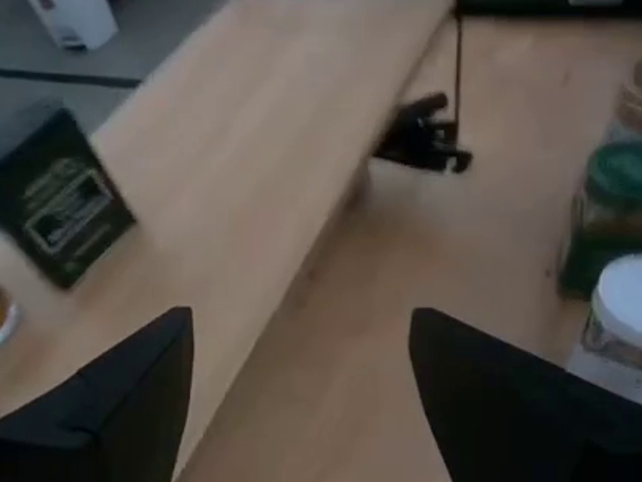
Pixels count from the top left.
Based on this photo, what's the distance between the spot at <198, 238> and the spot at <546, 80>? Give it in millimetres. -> ~427 millimetres
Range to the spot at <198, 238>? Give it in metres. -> ~0.268 metres
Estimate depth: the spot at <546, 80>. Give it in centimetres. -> ~54.2 centimetres
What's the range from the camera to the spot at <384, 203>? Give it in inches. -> ~18.4 inches
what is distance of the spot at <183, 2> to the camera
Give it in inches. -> ~105.5 inches
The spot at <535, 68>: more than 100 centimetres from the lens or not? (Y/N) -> N
